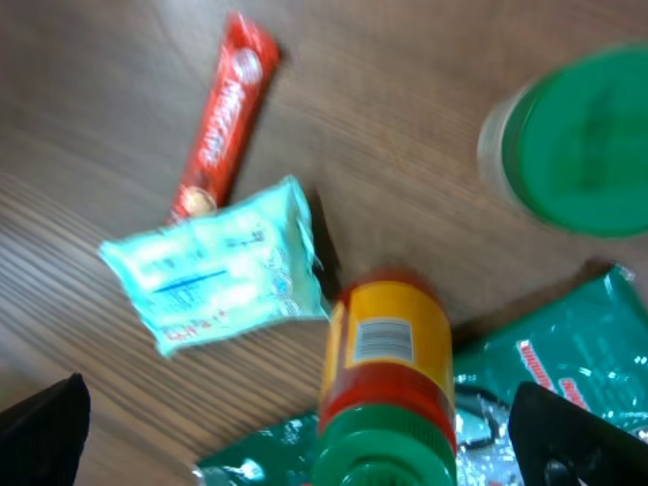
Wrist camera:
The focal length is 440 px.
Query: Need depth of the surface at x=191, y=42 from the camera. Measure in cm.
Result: 25.6 cm
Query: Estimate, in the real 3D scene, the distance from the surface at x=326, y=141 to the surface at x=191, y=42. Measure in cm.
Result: 10.1 cm
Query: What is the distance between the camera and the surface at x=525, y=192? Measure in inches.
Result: 6.6 in
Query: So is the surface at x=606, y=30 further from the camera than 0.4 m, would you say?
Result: no
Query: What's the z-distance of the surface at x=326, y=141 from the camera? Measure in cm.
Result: 25.5 cm
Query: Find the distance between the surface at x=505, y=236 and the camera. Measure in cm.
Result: 25.0 cm
